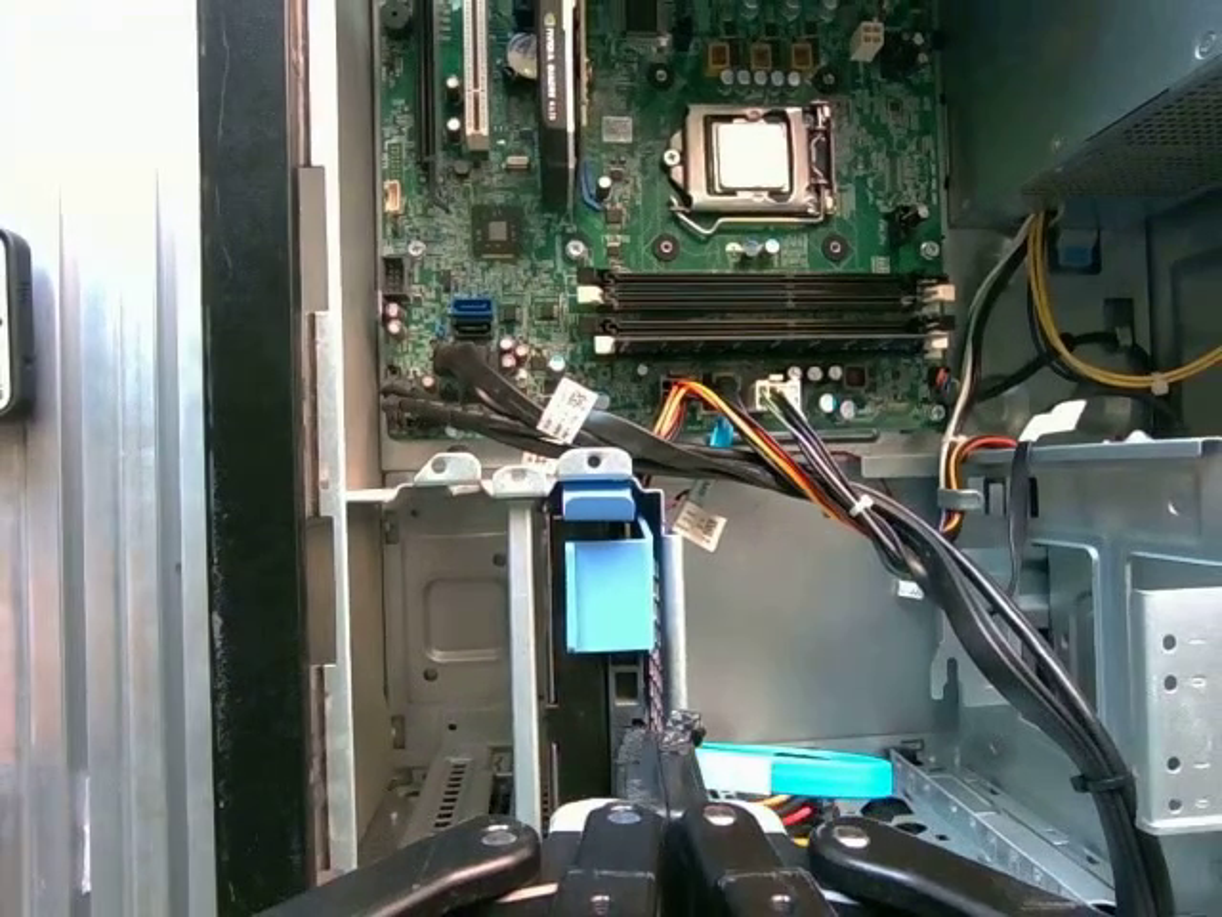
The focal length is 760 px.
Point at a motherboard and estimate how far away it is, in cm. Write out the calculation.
Pixel: (642, 195)
Edges: (382, 218), (940, 218)
Apparent size = 940 - 382 = 558 px
Actual size ≈ 24.1 cm
Distance from the camera = focal length · actual size / apparent size = 760 · 24.1 / 558 = 32.8 cm
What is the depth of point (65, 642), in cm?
31.2
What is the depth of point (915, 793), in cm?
30.2
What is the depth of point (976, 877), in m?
0.097
